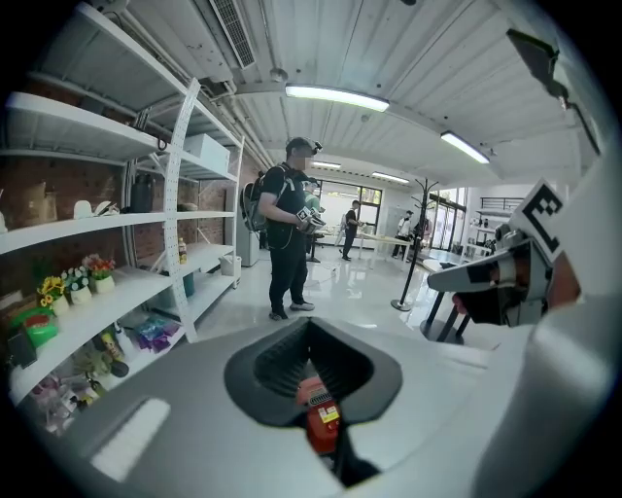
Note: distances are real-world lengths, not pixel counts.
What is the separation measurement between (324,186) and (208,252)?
4543mm

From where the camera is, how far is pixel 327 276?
2.595 meters

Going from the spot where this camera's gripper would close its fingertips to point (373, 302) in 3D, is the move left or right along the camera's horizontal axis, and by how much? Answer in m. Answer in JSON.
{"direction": "right", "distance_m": 0.837}

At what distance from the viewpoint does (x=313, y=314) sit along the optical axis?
152.0cm

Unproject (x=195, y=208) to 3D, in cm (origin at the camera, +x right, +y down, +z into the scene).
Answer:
(-90.8, -34.6, 96.1)

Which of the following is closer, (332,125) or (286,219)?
(286,219)

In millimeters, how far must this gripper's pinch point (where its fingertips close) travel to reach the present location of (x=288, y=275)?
1096

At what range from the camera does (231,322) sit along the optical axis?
120.7cm

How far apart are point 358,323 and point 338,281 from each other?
1.056 metres

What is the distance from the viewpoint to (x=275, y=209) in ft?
3.031

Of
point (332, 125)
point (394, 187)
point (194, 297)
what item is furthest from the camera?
point (394, 187)

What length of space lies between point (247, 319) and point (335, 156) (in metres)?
3.755

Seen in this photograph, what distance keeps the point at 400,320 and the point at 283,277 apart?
1417 millimetres

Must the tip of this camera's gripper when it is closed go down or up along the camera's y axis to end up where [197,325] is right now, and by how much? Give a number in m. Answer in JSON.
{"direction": "down", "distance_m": 0.603}

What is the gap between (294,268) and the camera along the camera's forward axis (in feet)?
3.932

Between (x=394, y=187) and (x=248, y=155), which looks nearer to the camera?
(x=248, y=155)

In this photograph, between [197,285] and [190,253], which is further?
[197,285]

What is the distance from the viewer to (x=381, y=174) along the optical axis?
360.3cm

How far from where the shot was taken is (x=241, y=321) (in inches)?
49.09

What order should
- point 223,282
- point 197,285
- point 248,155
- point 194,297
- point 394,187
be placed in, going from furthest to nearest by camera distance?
point 394,187 > point 248,155 > point 223,282 > point 197,285 > point 194,297

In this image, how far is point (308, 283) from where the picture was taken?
7.394 feet

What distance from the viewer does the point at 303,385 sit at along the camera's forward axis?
43.7 centimetres

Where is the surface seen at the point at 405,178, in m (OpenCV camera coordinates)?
(2.913, -2.289, 3.812)

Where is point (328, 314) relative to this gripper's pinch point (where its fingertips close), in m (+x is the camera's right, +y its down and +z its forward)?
(0.186, 0.629, 1.428)

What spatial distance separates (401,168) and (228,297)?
468.4 centimetres

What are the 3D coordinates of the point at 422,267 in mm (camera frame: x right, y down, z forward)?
(3303, 461, 3774)

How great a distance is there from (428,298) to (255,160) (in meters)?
4.921
